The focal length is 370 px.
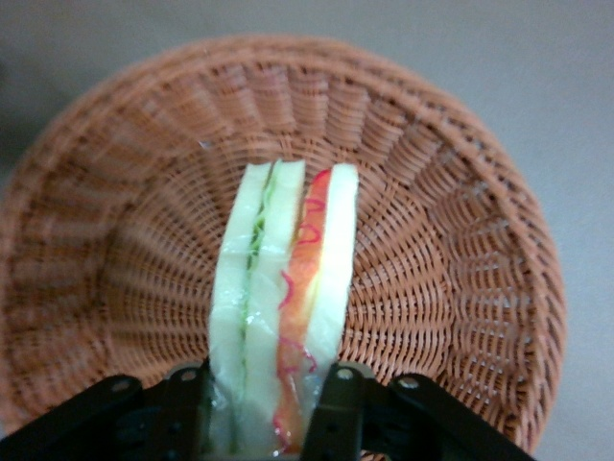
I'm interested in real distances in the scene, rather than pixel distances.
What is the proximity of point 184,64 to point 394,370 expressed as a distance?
0.673 feet

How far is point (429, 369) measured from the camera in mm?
230

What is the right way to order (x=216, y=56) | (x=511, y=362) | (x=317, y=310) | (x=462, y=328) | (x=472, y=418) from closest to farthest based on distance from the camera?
1. (x=472, y=418)
2. (x=317, y=310)
3. (x=216, y=56)
4. (x=511, y=362)
5. (x=462, y=328)

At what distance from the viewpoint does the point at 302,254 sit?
0.132 metres

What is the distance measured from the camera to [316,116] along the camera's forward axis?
0.652 feet

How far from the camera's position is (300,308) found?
0.125m

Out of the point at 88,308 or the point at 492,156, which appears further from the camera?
the point at 88,308

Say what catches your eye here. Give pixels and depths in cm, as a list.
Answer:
- basket [461,288]: 21.7 cm
- sandwich [279,308]: 12.5 cm

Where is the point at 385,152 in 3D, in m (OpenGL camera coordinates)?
(0.041, 0.045, -0.203)

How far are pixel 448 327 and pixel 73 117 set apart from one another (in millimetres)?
231

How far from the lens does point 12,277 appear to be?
0.189m

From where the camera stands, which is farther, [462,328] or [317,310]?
[462,328]

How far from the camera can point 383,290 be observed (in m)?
0.223

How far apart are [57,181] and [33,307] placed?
0.237 feet

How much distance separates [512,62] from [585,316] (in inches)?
6.43

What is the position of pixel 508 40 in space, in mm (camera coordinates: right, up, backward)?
(118, 115, -218)

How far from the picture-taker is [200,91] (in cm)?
18.3

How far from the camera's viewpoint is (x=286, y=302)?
125 millimetres
